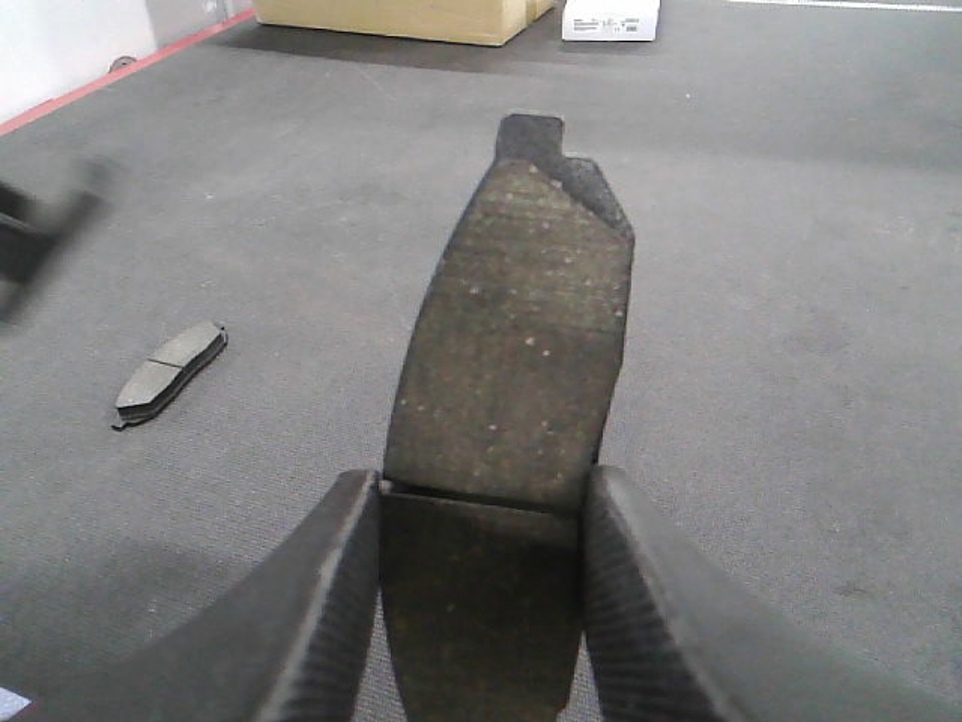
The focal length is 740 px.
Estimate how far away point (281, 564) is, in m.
0.097
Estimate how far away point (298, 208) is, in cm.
75.0
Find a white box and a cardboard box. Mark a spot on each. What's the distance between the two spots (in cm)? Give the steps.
White box: at (620, 26), depth ≈ 111.7 cm
Cardboard box: at (456, 21), depth ≈ 113.7 cm
Offset across the image ≈ 24.6 cm
Depth offset = 113.7 - 111.7 = 2.0 cm
Total distance = √(offset across the image² + depth offset²) = √(24.6² + 2.0²) = 24.7 cm
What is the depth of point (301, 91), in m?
1.023
